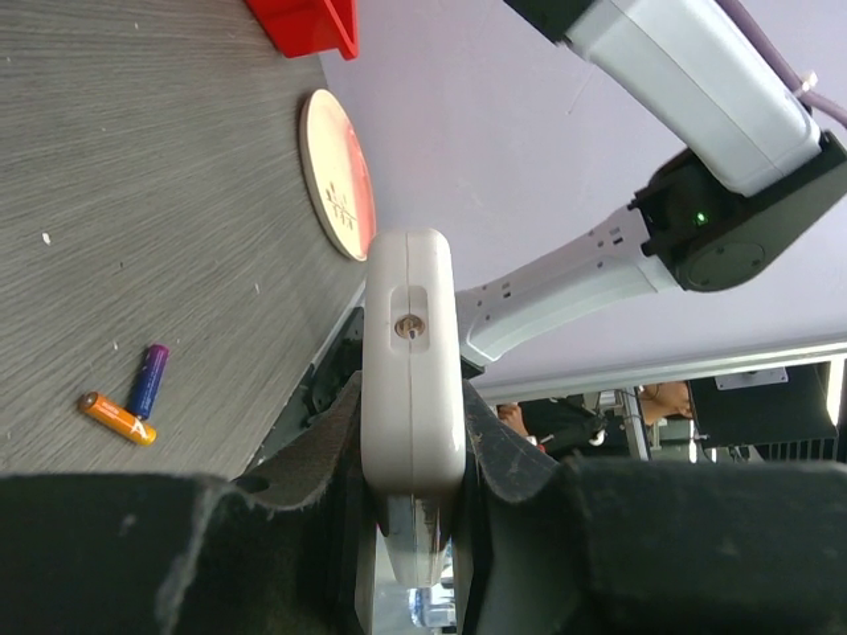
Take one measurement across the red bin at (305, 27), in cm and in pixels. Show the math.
True span ≈ 9.6 cm
Edges: (264, 29), (356, 29)
Span in the image = 356 - 264 = 92 px
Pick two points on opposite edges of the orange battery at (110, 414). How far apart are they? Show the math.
True span ≈ 4.3 cm
Edges: (81, 397), (152, 440)
Span in the image = √((152 - 81)² + (440 - 397)²) = 83 px
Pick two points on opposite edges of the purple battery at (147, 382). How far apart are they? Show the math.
True span ≈ 4.1 cm
Edges: (137, 415), (159, 345)
Span in the image = √((159 - 137)² + (415 - 345)²) = 73 px
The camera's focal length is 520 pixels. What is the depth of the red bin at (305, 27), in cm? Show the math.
Distance = focal length × true span / span in the image = 520 × 9.6 / 92 = 54.3 cm
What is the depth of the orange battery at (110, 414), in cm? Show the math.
Distance = focal length × true span / span in the image = 520 × 4.3 / 83 = 26.9 cm
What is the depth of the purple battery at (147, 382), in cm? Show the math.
Distance = focal length × true span / span in the image = 520 × 4.1 / 73 = 29.2 cm
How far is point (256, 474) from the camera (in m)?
0.082
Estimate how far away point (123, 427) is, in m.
0.259
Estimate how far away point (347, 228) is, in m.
0.634
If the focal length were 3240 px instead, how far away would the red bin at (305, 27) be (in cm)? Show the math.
Distance = focal length × true span / span in the image = 3240 × 9.6 / 92 = 338.1 cm
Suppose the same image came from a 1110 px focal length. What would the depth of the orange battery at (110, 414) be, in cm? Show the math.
Distance = focal length × true span / span in the image = 1110 × 4.3 / 83 = 57.5 cm
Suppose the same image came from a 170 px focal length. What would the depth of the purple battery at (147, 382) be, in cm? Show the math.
Distance = focal length × true span / span in the image = 170 × 4.1 / 73 = 9.5 cm
